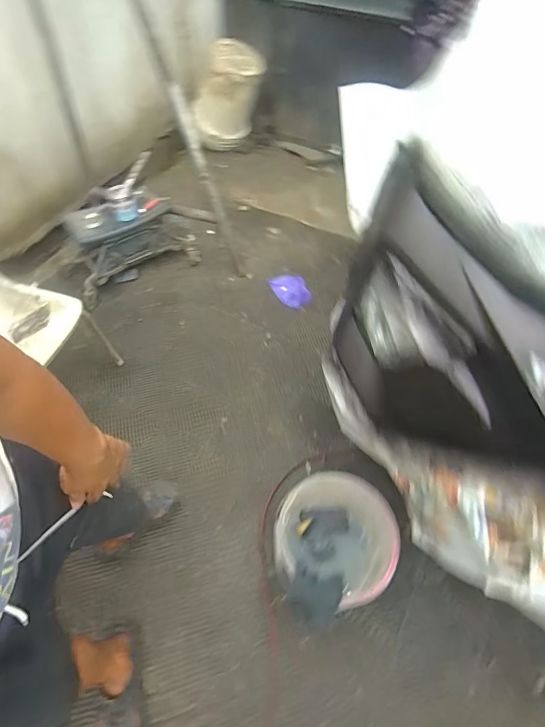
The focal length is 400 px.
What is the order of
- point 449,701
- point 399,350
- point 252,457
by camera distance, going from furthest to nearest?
1. point 252,457
2. point 449,701
3. point 399,350

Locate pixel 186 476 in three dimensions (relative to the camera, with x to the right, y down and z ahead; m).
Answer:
(-0.306, 0.391, 1.406)

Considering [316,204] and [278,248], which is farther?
[316,204]

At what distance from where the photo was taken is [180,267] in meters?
1.976

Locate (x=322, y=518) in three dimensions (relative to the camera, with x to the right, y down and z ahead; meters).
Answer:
(0.146, 0.462, 1.237)

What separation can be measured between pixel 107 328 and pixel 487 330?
1.587m

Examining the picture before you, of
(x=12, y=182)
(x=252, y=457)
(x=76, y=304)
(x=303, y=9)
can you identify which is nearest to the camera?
(x=76, y=304)

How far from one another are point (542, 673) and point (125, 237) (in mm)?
2065

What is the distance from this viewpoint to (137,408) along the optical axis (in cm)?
157.0

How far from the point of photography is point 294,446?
1483 millimetres

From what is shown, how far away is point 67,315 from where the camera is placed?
1283 millimetres

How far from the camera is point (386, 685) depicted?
43.12 inches

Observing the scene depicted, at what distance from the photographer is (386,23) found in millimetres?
2112

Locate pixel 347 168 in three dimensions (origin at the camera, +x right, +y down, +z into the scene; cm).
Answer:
(26.3, -69.9, 140.6)

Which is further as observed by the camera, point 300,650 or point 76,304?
point 76,304

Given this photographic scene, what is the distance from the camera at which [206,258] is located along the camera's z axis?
78.92 inches

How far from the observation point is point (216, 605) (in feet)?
3.959

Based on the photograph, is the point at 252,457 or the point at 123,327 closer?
the point at 252,457

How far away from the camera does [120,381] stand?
1593mm

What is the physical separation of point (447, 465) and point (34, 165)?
2.155 m

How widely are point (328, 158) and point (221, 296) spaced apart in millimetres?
1399

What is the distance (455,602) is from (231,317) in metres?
1.317

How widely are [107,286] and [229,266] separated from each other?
1.974 feet
